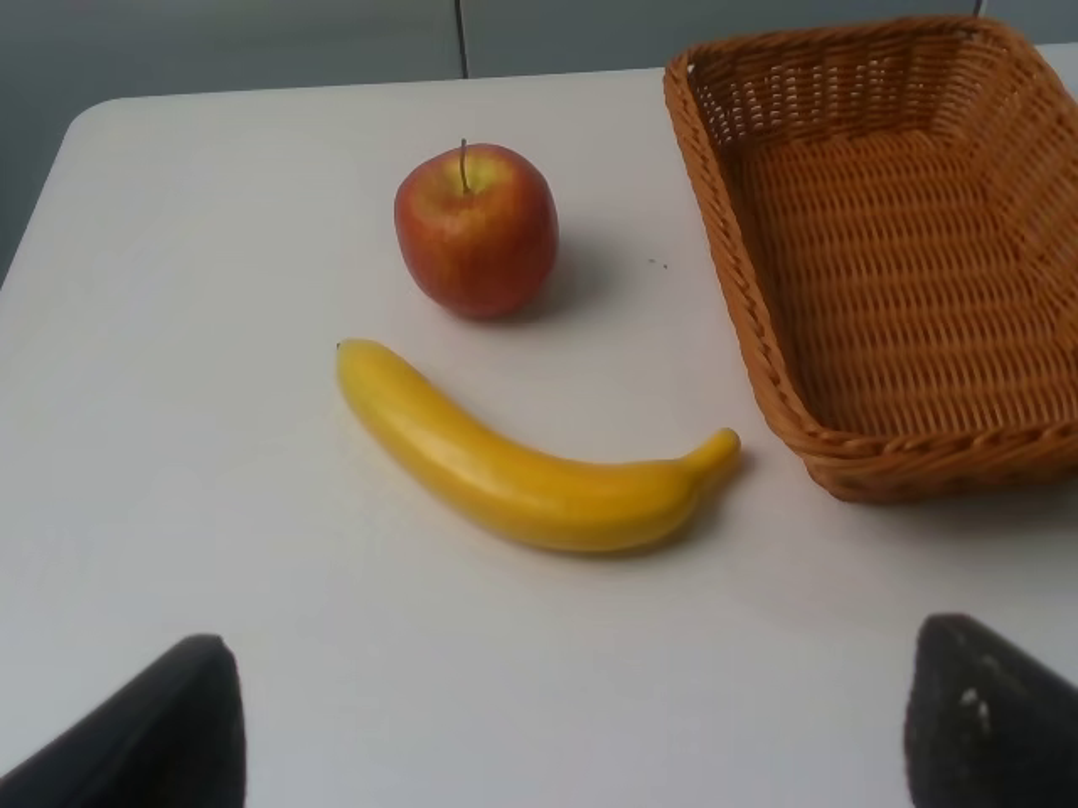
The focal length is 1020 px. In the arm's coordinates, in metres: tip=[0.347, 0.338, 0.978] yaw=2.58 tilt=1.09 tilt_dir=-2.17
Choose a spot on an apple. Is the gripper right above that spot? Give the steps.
Apple: at (477, 229)
Spot straight below the gripper: below the image
Error right in the image ≈ -0.021 m
Error up in the image ≈ 0.305 m
Image right, in the arm's axes = (cos(yaw), sin(yaw)) = (cos(2.58), sin(2.58)) = (-0.846, 0.533)
Image up, in the arm's axes = (-sin(yaw), cos(yaw)) = (-0.533, -0.846)
Move = error right · image right + error up · image up = -0.021 · (-0.846, 0.533) + 0.305 · (-0.533, -0.846) = (-0.145, -0.269) m
New position = tip + move = (0.347, 0.338) + (-0.145, -0.269) = (0.202, 0.069) m
Length of the move = √((-0.145)² + (-0.269)²) = 0.306 m
Lined up (within 0.02 m)? 0.306 ≥ 0.02, so no
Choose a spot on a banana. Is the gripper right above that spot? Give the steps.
Banana: at (524, 463)
Spot straight below the gripper: below the image
Error right in the image ≈ 0.003 m
Error up in the image ≈ 0.197 m
Image right, in the arm's axes = (cos(yaw), sin(yaw)) = (cos(2.58), sin(2.58)) = (-0.846, 0.533)
Image up, in the arm's axes = (-sin(yaw), cos(yaw)) = (-0.533, -0.846)
Move = error right · image right + error up · image up = 0.003 · (-0.846, 0.533) + 0.197 · (-0.533, -0.846) = (-0.108, -0.165) m
New position = tip + move = (0.347, 0.338) + (-0.108, -0.165) = (0.239, 0.173) m
Length of the move = √((-0.108)² + (-0.165)²) = 0.197 m
Lined up (within 0.02 m)? 0.197 ≥ 0.02, so no
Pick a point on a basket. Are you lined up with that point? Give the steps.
Basket: at (728, 251)
Spot straight below the gripper: below the image
Error right in the image ≈ 0.091 m
Error up in the image ≈ 0.285 m
Image right, in the arm's axes = (cos(yaw), sin(yaw)) = (cos(2.58), sin(2.58)) = (-0.846, 0.533)
Image up, in the arm's axes = (-sin(yaw), cos(yaw)) = (-0.533, -0.846)
Move = error right · image right + error up · image up = 0.091 · (-0.846, 0.533) + 0.285 · (-0.533, -0.846) = (-0.229, -0.193) m
New position = tip + move = (0.347, 0.338) + (-0.229, -0.193) = (0.118, 0.145) m
Length of the move = √((-0.229)² + (-0.193)²) = 0.299 m
Lined up (within 0.02 m)? 0.299 ≥ 0.02, so no
